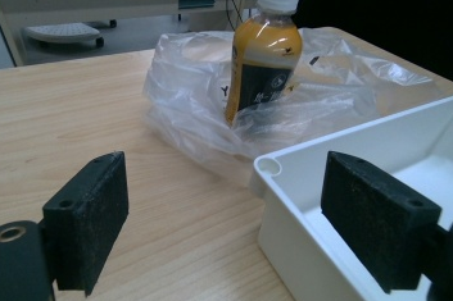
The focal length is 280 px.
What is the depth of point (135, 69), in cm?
43.0
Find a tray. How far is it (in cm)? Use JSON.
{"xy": [374, 146], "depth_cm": 25.4}
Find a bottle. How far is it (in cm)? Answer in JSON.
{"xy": [262, 55], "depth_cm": 21.9}
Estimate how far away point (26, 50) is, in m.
1.700
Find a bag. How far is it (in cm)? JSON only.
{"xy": [194, 100], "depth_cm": 24.4}
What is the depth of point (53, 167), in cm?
27.7
